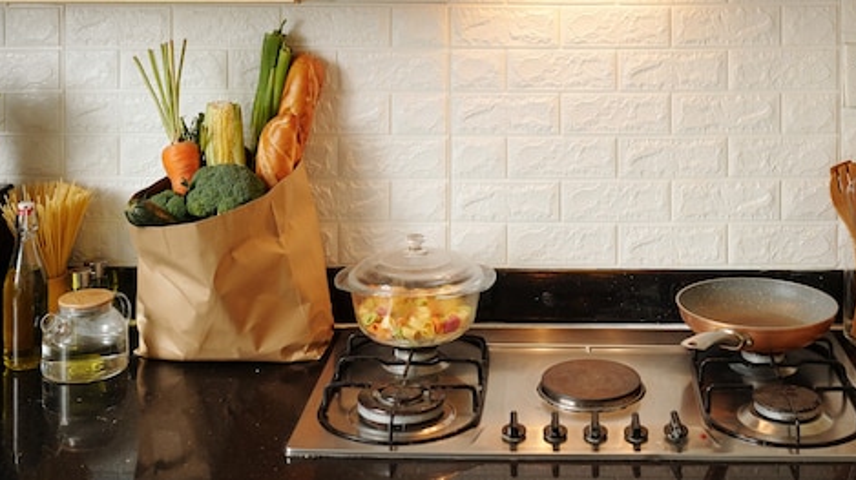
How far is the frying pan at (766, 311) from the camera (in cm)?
223.0
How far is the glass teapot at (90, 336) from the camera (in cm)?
204.5
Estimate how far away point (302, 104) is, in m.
2.21
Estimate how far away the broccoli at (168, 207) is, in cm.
205.9
